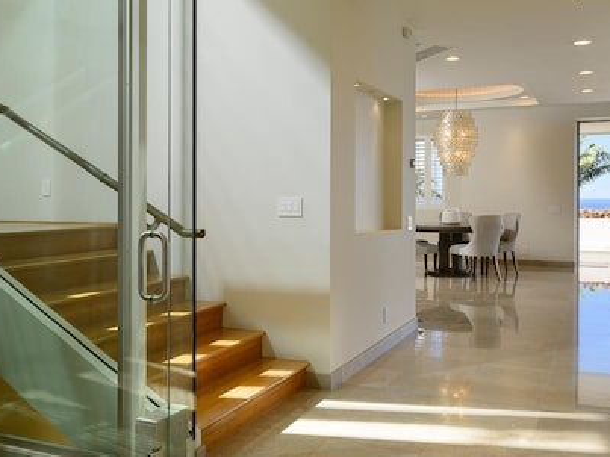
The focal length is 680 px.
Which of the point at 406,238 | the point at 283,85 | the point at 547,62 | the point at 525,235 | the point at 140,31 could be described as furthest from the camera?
the point at 525,235

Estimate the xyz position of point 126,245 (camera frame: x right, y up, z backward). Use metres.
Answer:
(-0.73, -0.07, -2.76)

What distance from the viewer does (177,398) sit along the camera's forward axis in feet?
9.79

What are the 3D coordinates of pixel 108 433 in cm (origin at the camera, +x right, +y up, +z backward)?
(-79, -83, -277)

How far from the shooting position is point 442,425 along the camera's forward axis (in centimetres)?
383

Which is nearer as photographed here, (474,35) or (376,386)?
(376,386)

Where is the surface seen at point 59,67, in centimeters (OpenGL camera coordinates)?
(-92, 60, -251)

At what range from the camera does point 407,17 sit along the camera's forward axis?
580 cm

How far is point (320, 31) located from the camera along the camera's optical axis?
170 inches

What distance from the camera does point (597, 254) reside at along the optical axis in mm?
15581

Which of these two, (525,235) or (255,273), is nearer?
(255,273)

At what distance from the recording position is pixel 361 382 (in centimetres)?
469

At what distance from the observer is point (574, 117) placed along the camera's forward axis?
39.0 feet

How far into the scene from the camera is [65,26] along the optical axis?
2511 millimetres

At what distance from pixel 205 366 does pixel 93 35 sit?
207 cm

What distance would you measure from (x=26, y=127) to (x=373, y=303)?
334 cm

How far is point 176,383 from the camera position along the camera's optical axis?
117 inches

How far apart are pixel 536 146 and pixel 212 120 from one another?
894 cm

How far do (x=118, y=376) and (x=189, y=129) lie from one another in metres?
1.08

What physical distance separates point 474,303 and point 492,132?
5227 millimetres

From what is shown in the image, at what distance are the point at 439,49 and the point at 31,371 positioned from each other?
6.02 metres

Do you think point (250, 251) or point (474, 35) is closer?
point (250, 251)

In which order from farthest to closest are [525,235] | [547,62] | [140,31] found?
[525,235] → [547,62] → [140,31]
